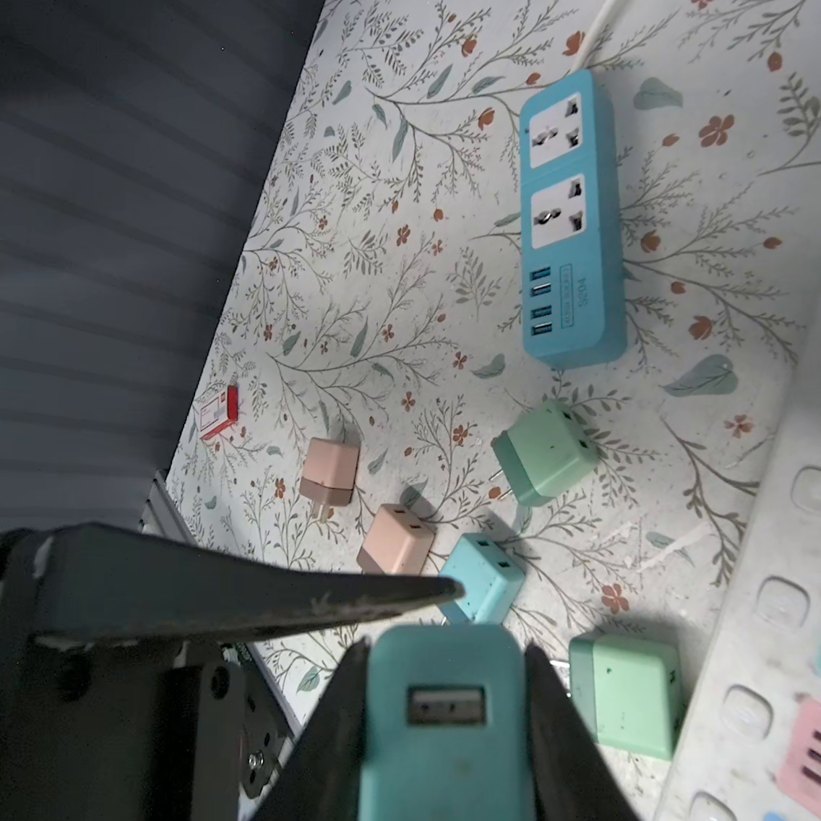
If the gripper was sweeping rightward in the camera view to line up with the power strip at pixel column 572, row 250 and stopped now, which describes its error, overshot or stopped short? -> stopped short
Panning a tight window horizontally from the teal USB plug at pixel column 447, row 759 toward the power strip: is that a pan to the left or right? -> right
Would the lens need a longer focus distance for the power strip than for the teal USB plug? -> yes
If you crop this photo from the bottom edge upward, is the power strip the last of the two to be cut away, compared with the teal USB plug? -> yes
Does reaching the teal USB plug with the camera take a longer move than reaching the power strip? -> no
